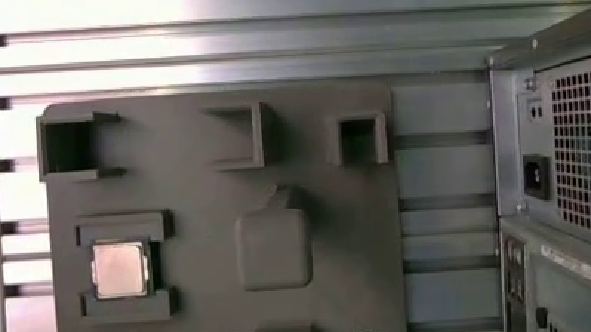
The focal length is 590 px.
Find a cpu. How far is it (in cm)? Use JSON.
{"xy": [119, 270], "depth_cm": 35.3}
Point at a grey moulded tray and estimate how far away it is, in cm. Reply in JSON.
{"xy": [310, 156], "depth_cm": 37.0}
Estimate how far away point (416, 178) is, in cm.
37.6
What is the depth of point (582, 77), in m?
0.273
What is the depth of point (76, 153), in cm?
36.1
